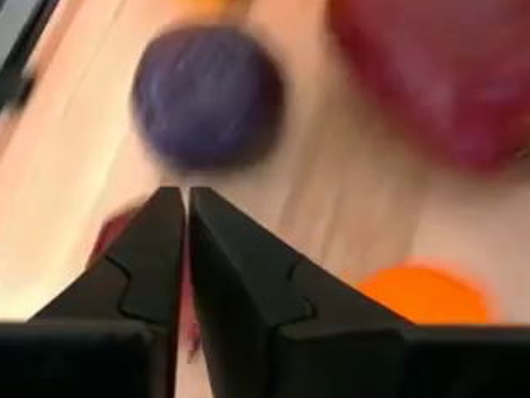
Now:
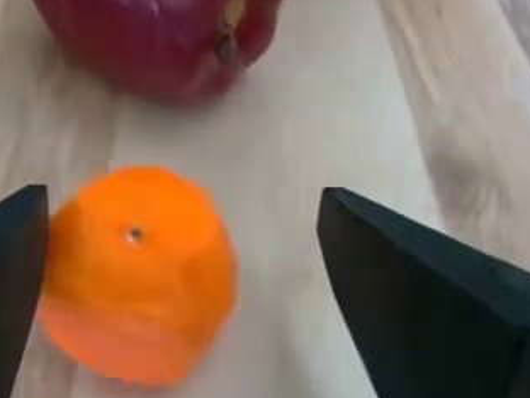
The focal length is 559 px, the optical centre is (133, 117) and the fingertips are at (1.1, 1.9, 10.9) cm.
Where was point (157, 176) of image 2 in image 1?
[436, 274]
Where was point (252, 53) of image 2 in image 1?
out of view
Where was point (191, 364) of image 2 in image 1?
out of view
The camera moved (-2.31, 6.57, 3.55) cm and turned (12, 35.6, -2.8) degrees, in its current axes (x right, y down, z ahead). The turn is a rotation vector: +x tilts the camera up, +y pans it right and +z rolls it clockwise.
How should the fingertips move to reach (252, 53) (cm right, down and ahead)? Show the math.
In image 1: out of view, so can't triangulate
Estimated depth ~ 15.4 cm
Right of the camera = (x - centre x) * depth / focal length = (252 - 133) * 15.4 / 559 = 3.3 cm
Down from the camera = (y - centre y) * depth / focal length = (53 - 117) * 15.4 / 559 = -1.8 cm
From the fingertips = (right, down, depth) - fingertips = (3.3, -1.8, 15.4) - (1.1, 1.9, 10.9) = (2.2, -3.7, 4.5) cm
Between the fingers? no
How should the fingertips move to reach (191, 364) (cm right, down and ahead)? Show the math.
In image 1: out of view, so can't triangulate
Estimated depth ~ 10.8 cm
Right of the camera = (x - centre x) * depth / focal length = (191 - 133) * 10.8 / 559 = 1.1 cm
Down from the camera = (y - centre y) * depth / focal length = (364 - 117) * 10.8 / 559 = 4.8 cm
From the fingertips = (right, down, depth) - fingertips = (1.1, 4.8, 10.8) - (1.1, 1.9, 10.9) = (0.0, 2.9, -0.1) cm
Between the fingers? no
